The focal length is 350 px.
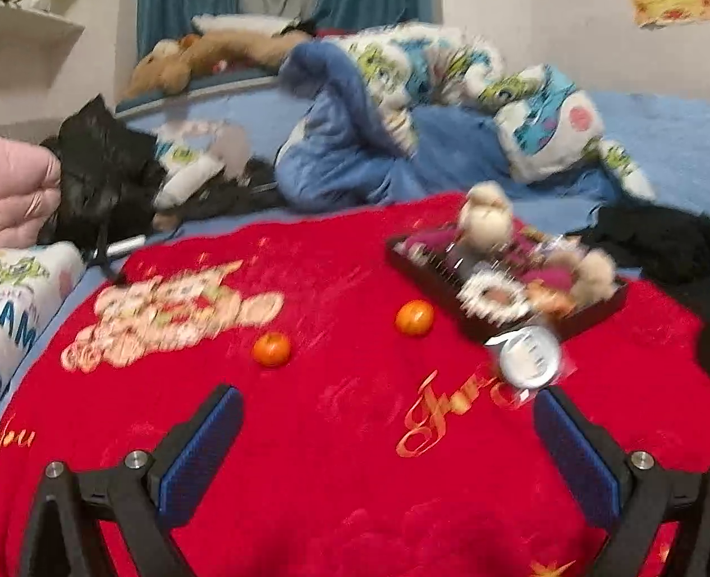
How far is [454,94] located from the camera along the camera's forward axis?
3.642 ft

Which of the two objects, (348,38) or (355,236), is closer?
(355,236)

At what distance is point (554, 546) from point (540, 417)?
0.136m

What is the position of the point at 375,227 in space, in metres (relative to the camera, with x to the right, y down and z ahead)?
(0.043, -0.131, 0.730)

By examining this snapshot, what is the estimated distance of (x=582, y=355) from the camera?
0.959ft

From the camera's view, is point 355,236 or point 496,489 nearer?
point 496,489

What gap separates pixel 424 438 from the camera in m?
0.244

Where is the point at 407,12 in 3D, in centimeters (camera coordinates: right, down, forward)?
(24.5, -152.7, 143.1)

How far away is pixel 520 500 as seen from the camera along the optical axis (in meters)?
0.176

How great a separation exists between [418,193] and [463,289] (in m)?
0.621

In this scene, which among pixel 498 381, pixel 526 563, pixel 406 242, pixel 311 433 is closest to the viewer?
pixel 526 563

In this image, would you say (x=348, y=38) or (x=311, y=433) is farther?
(x=348, y=38)

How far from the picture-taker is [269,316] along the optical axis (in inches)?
17.34

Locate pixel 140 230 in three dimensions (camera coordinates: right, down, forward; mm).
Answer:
(-668, -172, 902)

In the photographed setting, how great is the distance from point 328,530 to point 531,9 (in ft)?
6.291

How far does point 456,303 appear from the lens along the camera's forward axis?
378mm

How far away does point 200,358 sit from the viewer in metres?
0.357

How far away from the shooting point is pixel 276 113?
4.077 ft

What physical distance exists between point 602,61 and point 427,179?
2.877 feet

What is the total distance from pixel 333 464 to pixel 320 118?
913 millimetres

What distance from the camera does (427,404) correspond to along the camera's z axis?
0.903 ft

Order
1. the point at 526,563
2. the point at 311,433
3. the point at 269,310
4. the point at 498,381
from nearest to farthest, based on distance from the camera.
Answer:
the point at 526,563
the point at 311,433
the point at 498,381
the point at 269,310

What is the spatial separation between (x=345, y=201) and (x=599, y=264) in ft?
2.410
